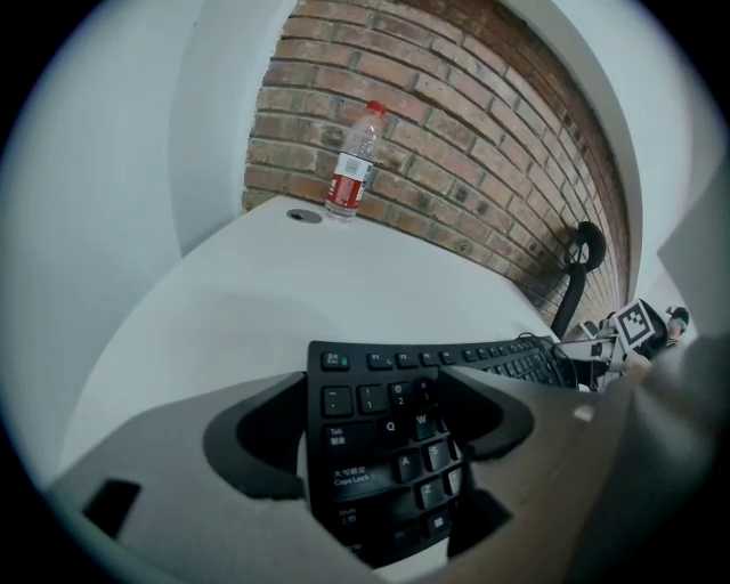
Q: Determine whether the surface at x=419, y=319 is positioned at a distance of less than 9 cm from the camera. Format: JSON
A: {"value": false}
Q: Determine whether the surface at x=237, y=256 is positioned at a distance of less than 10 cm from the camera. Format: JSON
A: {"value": false}
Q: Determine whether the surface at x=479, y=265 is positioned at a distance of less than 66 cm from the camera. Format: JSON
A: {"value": true}
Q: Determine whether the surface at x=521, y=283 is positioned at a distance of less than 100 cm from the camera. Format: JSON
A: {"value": true}
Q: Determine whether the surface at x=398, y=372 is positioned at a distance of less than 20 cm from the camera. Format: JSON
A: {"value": true}
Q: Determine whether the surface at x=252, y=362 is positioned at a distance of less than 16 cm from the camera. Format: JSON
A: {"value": true}
